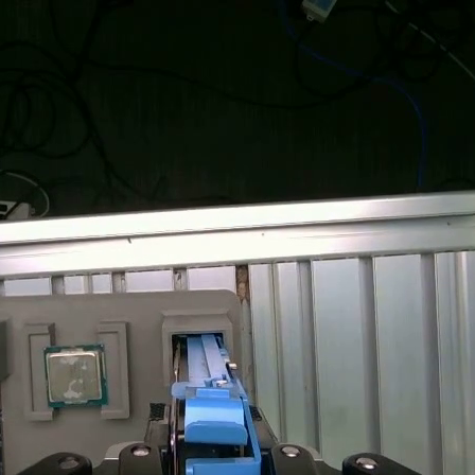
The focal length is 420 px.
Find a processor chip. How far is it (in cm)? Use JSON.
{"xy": [74, 368], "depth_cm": 25.5}
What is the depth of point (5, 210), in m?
1.095
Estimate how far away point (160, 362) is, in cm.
26.5
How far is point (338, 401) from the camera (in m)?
0.274
